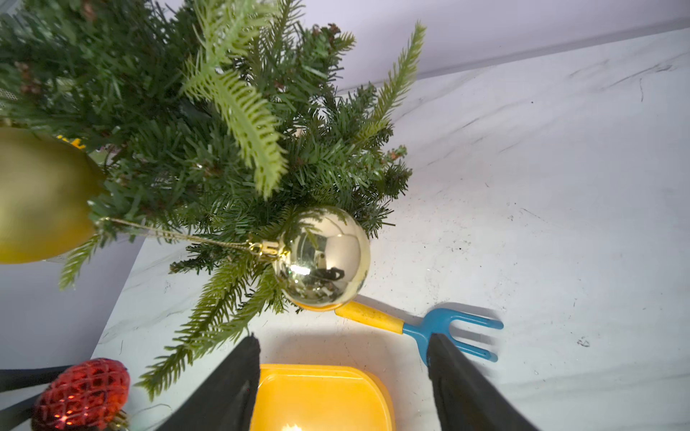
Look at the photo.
camera proximity the shiny gold ornament at pixel (322, 261) vs the glossy yellow plastic tray: the shiny gold ornament
object width the shiny gold ornament at pixel (322, 261): 5cm
true distance the shiny gold ornament at pixel (322, 261) to the red glittery ornament at pixel (82, 400): 24cm
